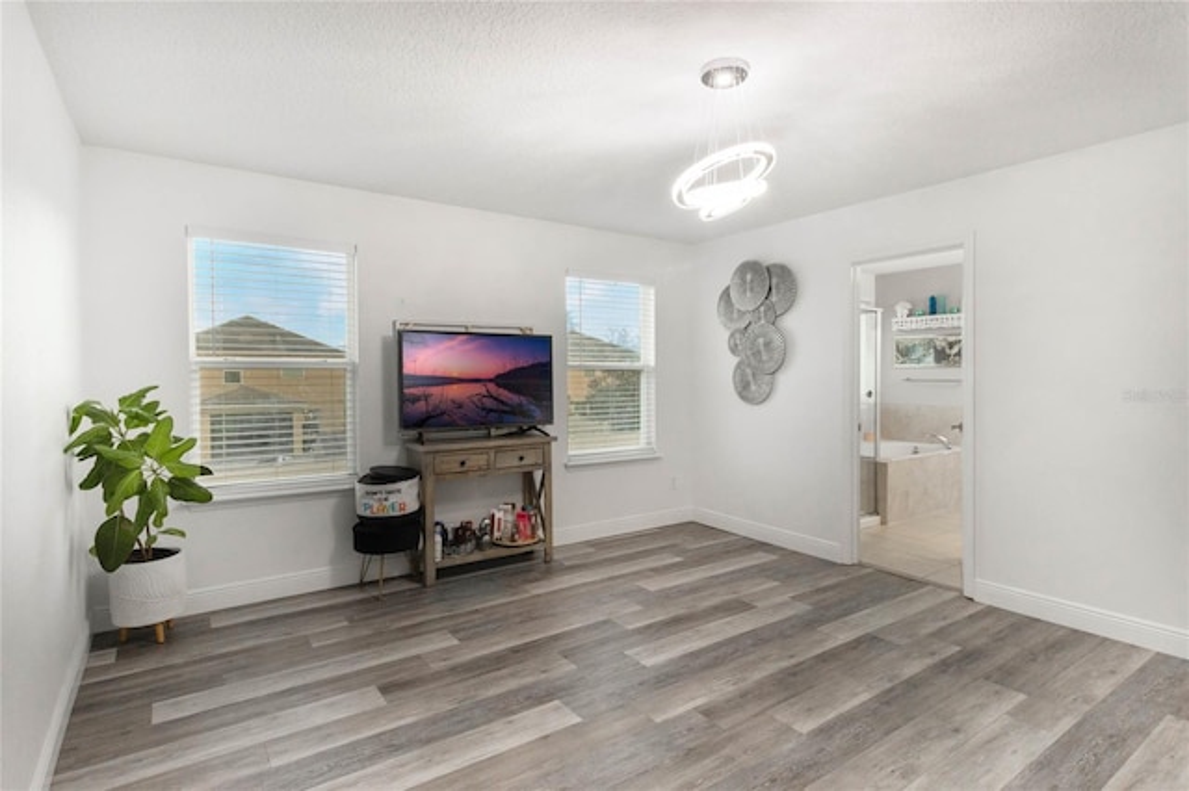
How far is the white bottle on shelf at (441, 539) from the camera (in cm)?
424.4
